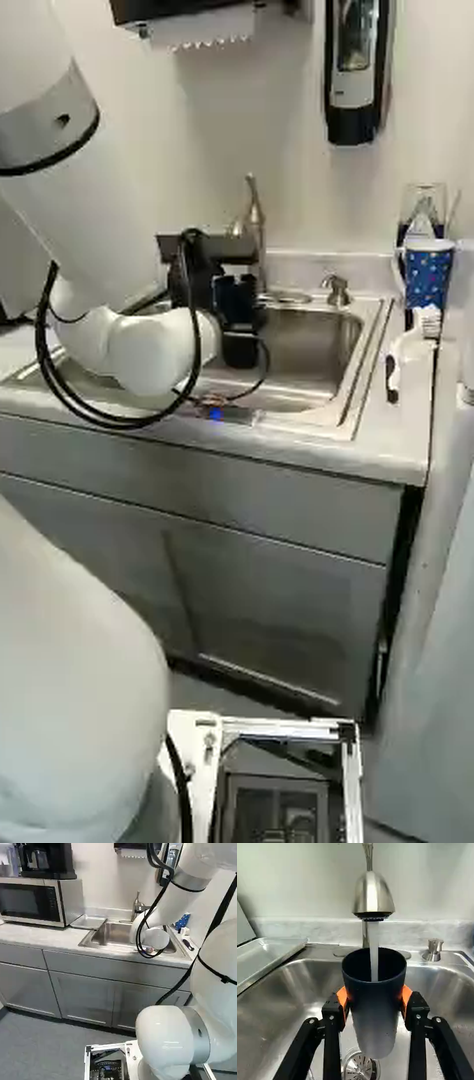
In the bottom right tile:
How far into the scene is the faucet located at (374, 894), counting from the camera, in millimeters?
121 mm
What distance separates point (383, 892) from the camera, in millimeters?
123 mm
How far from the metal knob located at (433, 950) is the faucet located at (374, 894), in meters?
0.291 m
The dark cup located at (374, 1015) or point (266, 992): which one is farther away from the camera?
Point (266, 992)
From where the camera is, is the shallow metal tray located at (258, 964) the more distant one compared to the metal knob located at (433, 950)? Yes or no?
Yes
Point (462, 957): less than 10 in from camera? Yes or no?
No
